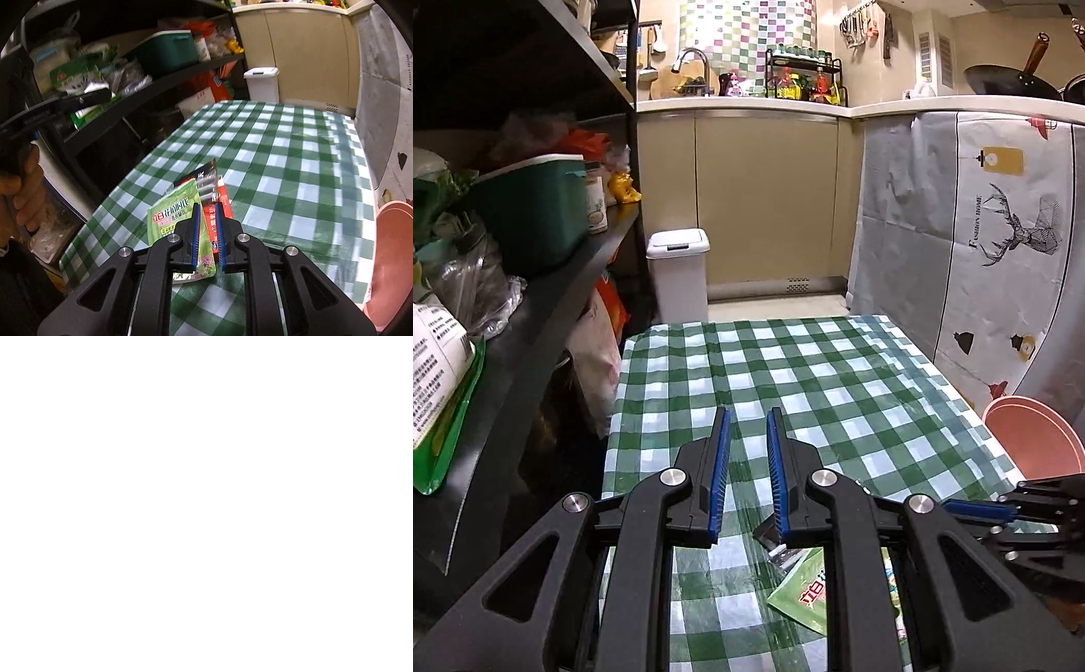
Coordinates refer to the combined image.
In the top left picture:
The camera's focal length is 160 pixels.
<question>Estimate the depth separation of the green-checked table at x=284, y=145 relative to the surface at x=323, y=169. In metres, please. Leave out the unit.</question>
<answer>0.071</answer>
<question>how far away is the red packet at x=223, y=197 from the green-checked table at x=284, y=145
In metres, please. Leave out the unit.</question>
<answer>0.175</answer>
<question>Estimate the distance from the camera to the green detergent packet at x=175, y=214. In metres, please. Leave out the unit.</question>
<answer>0.197</answer>
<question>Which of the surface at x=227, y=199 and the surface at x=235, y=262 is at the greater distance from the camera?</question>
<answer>surface at x=227, y=199</answer>
